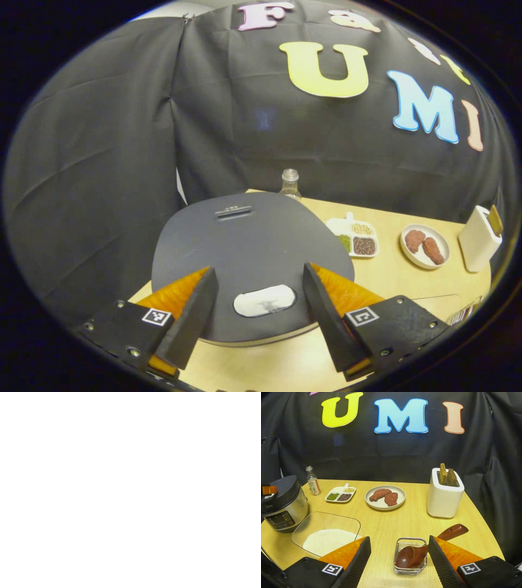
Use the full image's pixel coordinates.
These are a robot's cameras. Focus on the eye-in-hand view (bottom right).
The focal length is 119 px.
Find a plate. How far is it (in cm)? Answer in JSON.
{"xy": [401, 496], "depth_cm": 59.6}
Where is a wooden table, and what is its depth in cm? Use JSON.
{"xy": [398, 520], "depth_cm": 45.8}
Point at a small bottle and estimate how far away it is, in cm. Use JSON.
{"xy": [312, 481], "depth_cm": 54.9}
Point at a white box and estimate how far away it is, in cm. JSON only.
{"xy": [444, 500], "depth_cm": 41.8}
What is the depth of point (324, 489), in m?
0.699
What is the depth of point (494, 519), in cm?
62.5
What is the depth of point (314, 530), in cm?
36.5
